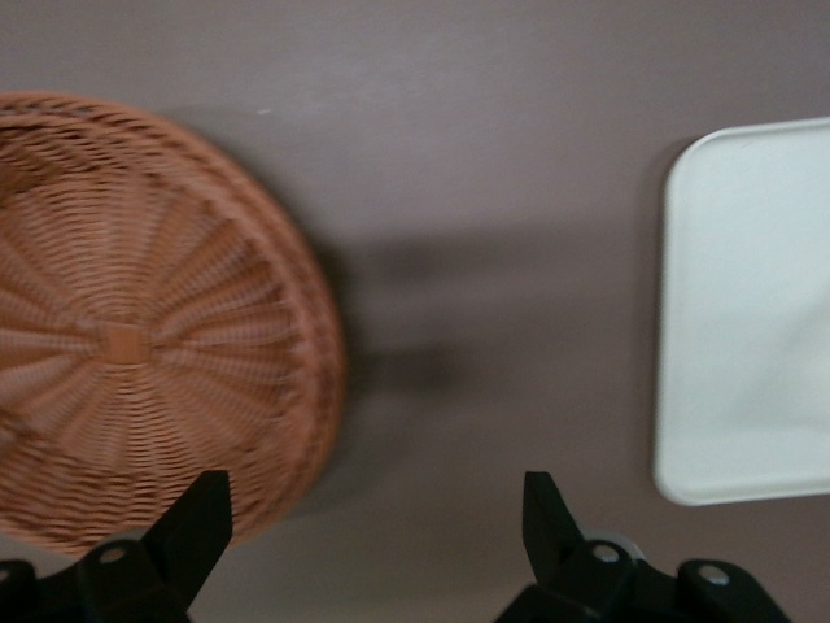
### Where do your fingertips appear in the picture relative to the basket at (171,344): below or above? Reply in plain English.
The fingertips appear below the basket at (171,344) in the picture.

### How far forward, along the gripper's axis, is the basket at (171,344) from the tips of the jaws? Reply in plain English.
The along-axis distance from the fingertips to the basket at (171,344) works out to 17.0 cm.

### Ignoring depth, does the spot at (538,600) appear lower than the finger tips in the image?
Yes.

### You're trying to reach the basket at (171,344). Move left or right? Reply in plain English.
For alignment with the basket at (171,344), the direction of travel is left.

